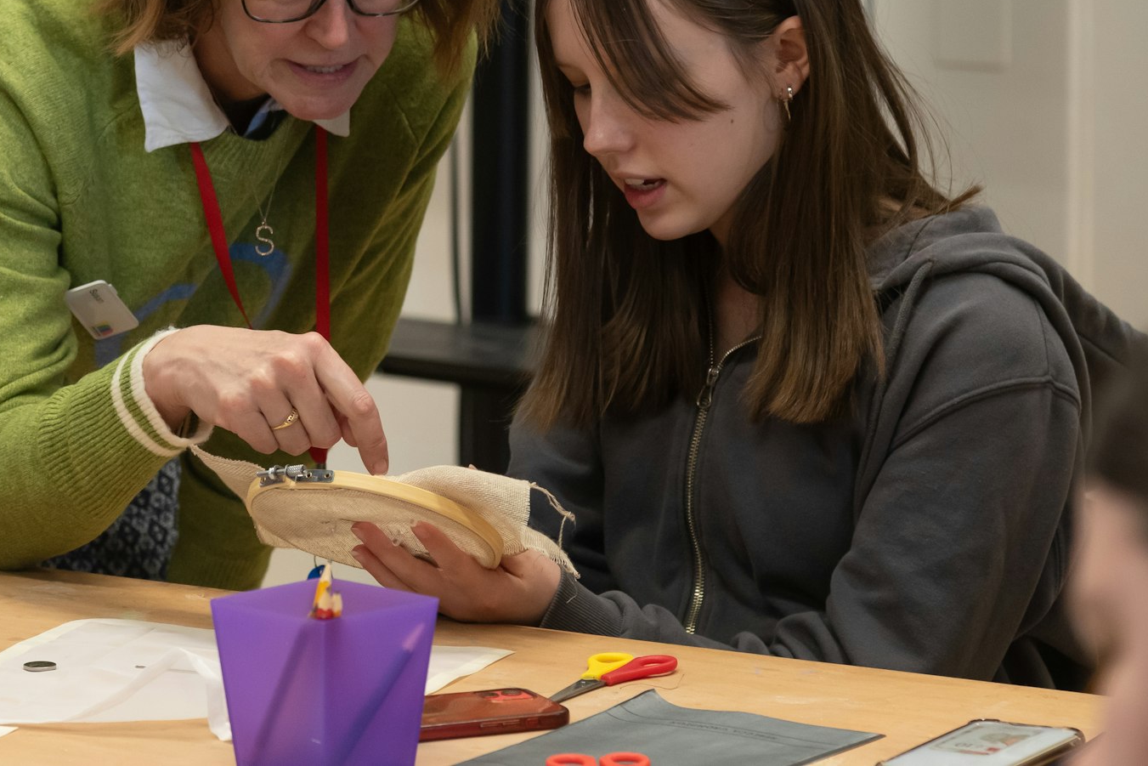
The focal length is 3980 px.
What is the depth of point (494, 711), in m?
2.078
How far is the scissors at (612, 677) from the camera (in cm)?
214.2
